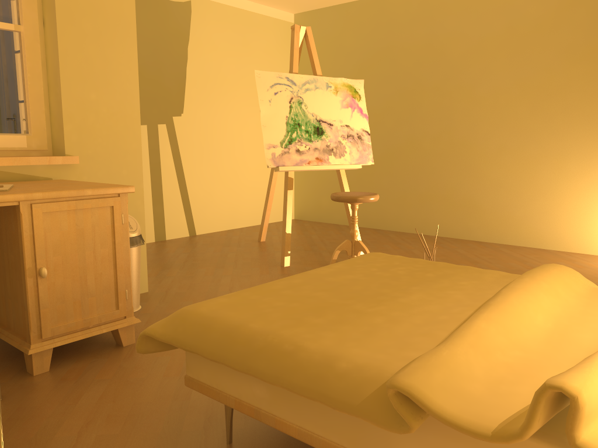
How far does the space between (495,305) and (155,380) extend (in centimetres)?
131

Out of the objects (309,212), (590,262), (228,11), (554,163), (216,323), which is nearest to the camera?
(216,323)

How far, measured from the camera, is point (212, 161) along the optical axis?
208 inches

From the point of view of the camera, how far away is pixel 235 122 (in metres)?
5.46

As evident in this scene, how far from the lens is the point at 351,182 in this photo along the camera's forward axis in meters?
5.75

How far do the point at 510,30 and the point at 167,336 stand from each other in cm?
424

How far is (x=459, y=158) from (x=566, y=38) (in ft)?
4.29

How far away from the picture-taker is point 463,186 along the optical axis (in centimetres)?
492

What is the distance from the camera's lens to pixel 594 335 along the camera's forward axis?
1.30 meters

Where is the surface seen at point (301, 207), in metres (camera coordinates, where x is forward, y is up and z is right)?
(6.26, 0.20, 0.03)

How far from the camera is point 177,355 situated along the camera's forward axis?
2227mm

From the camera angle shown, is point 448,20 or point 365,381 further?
point 448,20

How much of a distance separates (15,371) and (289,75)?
108 inches

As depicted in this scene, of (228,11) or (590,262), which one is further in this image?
(228,11)

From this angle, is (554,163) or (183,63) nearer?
(554,163)

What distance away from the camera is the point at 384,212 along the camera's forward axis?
551 centimetres

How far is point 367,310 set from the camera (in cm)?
149

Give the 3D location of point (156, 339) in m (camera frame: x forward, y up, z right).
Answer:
(1.48, -0.33, -0.41)

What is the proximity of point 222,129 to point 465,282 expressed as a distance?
13.1 ft

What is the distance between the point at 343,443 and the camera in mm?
1193

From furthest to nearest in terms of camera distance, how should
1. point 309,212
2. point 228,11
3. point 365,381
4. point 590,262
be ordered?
point 309,212 > point 228,11 > point 590,262 > point 365,381

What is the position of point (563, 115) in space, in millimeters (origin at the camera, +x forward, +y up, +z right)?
(4296, 899, 2192)

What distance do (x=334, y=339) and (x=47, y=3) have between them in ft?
7.95
